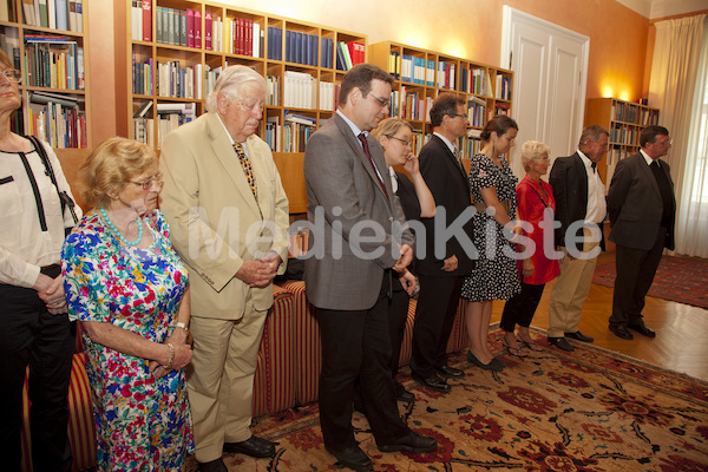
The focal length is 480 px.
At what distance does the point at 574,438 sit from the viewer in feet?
8.19

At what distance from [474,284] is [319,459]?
1470mm

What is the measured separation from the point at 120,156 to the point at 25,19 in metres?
2.42

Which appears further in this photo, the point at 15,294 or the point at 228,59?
the point at 228,59

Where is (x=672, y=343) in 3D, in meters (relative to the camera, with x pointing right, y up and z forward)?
(2.66, -0.90, 4.02)

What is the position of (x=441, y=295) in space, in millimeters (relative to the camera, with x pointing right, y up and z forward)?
(525, -356, 2867)

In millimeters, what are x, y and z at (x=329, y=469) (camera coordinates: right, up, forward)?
(-108, -1038, 2139)

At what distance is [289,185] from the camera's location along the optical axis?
4.32 metres

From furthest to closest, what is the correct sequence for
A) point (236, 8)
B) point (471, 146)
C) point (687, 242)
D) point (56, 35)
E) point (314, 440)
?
point (687, 242)
point (471, 146)
point (236, 8)
point (56, 35)
point (314, 440)

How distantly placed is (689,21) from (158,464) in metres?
10.5

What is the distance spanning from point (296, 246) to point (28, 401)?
186cm

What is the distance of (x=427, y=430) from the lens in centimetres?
251

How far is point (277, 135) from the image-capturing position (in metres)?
4.52

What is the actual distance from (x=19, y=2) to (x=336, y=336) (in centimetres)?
302

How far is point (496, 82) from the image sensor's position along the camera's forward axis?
641cm

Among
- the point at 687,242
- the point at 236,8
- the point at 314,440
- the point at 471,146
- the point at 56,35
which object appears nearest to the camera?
the point at 314,440

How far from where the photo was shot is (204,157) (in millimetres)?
1898

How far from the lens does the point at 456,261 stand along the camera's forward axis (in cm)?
282

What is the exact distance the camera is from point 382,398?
7.07 feet

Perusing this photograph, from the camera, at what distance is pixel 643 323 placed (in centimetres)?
424

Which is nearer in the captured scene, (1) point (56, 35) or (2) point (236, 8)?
(1) point (56, 35)

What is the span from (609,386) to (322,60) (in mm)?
3708
